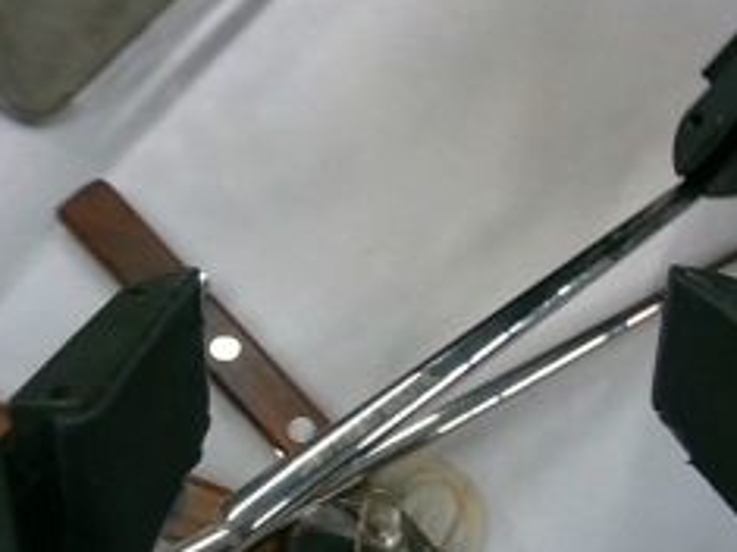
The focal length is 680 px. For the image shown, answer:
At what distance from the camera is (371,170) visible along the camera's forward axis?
19.9 cm

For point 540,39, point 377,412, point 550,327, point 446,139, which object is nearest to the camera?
point 377,412

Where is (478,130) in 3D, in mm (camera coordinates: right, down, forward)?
(34, -45, 208)

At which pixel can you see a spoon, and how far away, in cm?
[406, 544], 14.8 cm

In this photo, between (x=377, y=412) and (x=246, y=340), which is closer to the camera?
(x=377, y=412)

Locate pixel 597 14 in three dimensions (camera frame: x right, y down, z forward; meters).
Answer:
(0.080, -0.091, 0.234)

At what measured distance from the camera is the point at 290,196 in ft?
0.634

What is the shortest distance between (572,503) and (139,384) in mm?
119

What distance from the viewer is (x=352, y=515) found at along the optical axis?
0.490ft

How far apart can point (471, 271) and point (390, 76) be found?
0.236 feet

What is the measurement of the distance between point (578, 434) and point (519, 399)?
16mm

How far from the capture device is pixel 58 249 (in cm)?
18.2

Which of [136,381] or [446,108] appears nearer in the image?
[136,381]

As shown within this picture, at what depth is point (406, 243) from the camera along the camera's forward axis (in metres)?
0.189

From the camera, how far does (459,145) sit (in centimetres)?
20.5

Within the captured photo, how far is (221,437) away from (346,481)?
33 millimetres

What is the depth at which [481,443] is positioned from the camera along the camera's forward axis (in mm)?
165

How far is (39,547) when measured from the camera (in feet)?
0.222
